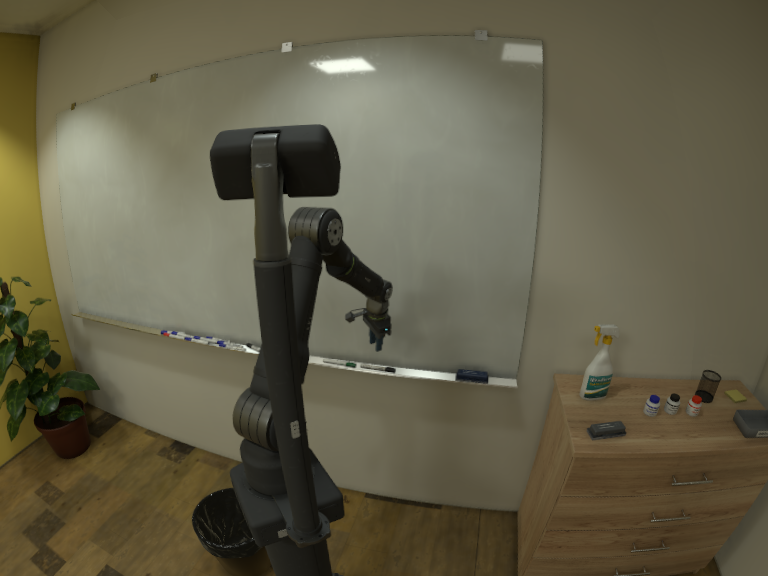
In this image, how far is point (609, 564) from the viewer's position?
1083mm

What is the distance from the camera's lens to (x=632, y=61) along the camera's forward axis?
3.196ft

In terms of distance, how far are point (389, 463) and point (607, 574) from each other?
1092 mm

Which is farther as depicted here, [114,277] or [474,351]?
[114,277]

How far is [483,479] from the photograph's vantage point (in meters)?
1.60

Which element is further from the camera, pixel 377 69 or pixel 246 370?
pixel 246 370

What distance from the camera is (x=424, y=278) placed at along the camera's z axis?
4.505ft

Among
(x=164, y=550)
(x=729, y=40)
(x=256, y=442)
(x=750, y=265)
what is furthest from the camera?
(x=164, y=550)

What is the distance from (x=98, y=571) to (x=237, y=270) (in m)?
1.53

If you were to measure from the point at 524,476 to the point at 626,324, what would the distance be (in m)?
0.81

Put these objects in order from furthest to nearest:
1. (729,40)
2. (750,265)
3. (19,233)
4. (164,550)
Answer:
(19,233)
(164,550)
(750,265)
(729,40)

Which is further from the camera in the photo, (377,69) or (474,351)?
(474,351)

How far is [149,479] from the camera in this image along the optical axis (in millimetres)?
1707

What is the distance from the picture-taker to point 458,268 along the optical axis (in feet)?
4.38

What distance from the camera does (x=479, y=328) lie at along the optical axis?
1382mm

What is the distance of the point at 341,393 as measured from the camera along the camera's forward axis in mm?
1622

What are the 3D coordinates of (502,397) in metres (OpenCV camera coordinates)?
(0.460, 0.425, 1.455)

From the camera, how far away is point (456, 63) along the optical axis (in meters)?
1.12

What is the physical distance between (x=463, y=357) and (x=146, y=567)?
1.64m

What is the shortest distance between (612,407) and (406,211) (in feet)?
3.17

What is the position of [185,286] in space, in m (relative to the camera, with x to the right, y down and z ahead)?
(-0.899, -0.007, 1.643)

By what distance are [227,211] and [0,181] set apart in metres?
1.62

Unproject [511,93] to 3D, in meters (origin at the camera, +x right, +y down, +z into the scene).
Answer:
(0.405, -0.617, 1.111)
